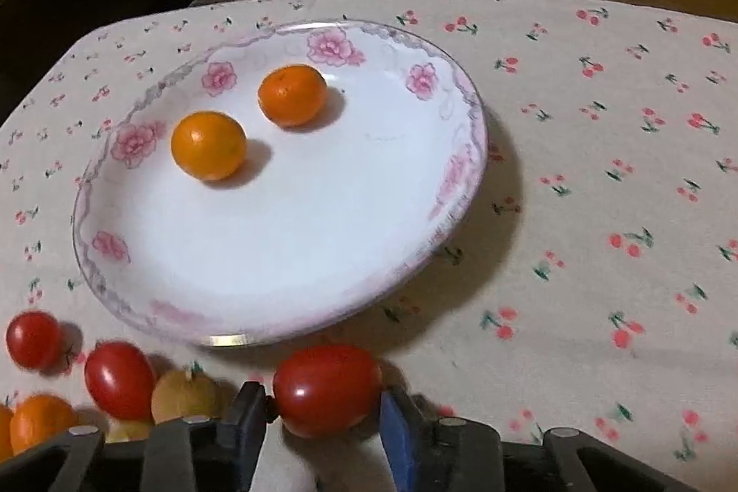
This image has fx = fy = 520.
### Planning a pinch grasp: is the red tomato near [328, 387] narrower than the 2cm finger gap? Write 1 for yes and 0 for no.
0

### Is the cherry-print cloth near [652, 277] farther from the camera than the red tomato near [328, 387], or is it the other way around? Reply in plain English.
It would be the cherry-print cloth.

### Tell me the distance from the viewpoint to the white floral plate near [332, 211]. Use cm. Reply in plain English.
22.3cm or so.

